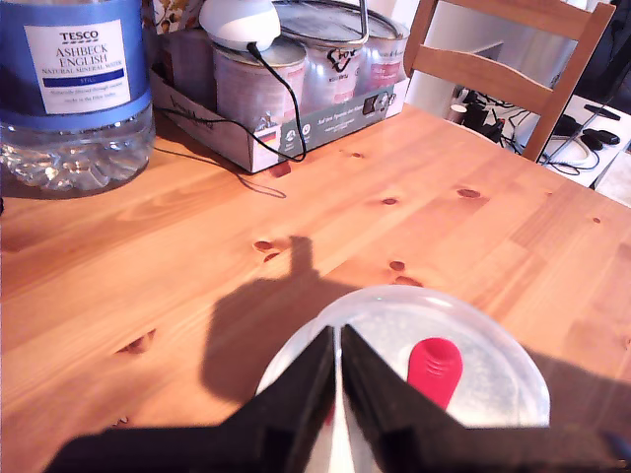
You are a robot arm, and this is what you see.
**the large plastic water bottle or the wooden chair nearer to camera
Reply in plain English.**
The large plastic water bottle, I think.

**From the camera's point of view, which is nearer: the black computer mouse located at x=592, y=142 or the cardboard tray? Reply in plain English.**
Going with the cardboard tray.

